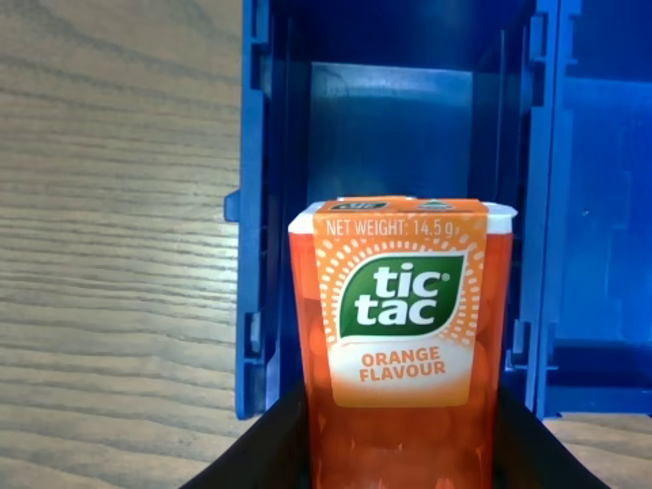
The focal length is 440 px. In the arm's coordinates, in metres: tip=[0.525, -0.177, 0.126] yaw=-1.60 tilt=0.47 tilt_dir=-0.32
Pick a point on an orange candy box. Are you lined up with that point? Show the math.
Orange candy box: at (402, 338)
Where the gripper would land: (393, 408)
Gap right in the image ≈ -0.001 m
Gap up in the image ≈ 0.021 m
Image right, in the arm's axes = (cos(yaw), sin(yaw)) = (cos(-1.60), sin(-1.60)) = (-0.029, -1.000)
Image up, in the arm's axes = (-sin(yaw), cos(yaw)) = (1.000, -0.029)
Move = gap right × image right + gap up × image up = -0.001 × (-0.029, -1.000) + 0.021 × (1.000, -0.029) = (0.021, 0.000) m
Target = tip + move = (0.525, -0.177) + (0.021, 0.000) = (0.546, -0.177) m
Distance to move = √(0.021² + 0.000²) = 0.021 m
Lined up (within 0.02 m)? 0.021 ≥ 0.02, so no
